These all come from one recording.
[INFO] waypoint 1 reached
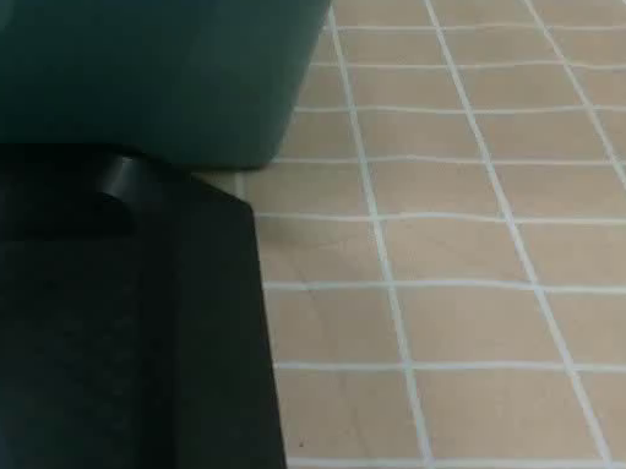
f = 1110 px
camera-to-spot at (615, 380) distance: 33.2 centimeters
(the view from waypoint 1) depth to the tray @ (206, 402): 26.2 centimeters
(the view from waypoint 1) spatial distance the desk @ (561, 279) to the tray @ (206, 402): 15.2 centimeters
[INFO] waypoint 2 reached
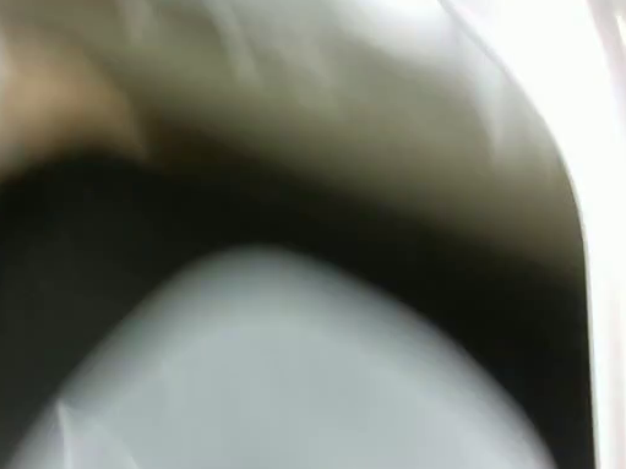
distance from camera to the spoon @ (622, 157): 11.8 centimeters
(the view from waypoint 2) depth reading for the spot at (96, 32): 29.2 centimeters
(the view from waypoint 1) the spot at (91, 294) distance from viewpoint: 34.0 centimeters
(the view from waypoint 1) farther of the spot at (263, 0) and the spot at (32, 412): the spot at (263, 0)
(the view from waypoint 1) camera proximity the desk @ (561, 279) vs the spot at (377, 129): the desk @ (561, 279)
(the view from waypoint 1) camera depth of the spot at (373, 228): 38.6 centimeters
